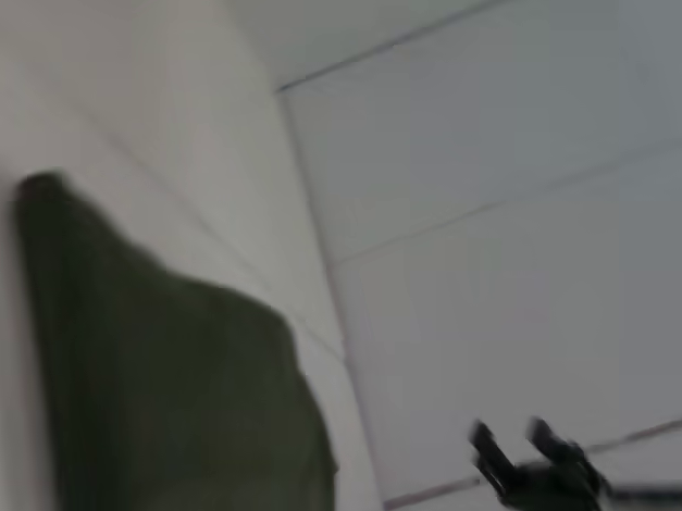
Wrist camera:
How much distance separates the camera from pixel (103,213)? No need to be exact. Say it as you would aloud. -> Forty-one centimetres.
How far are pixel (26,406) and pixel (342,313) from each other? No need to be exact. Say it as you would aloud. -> Seventy-nine centimetres.
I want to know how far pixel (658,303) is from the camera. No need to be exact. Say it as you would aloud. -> Ninety-three centimetres.
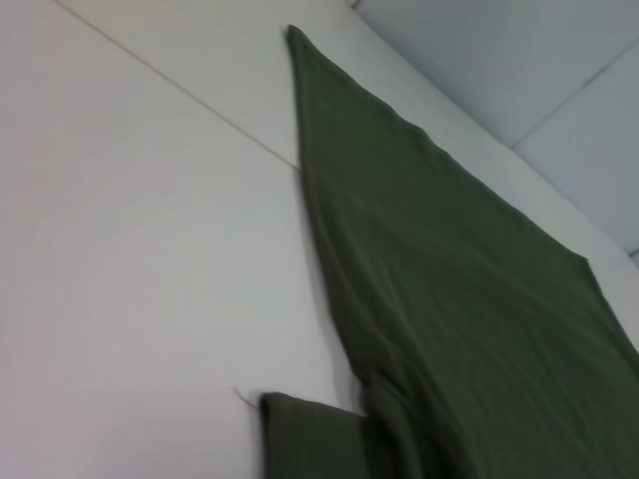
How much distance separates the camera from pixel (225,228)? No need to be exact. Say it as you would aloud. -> Thirty centimetres.
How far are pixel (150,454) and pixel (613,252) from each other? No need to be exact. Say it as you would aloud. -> One hundred nine centimetres.
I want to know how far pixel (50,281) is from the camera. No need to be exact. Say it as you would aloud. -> Twenty-one centimetres.
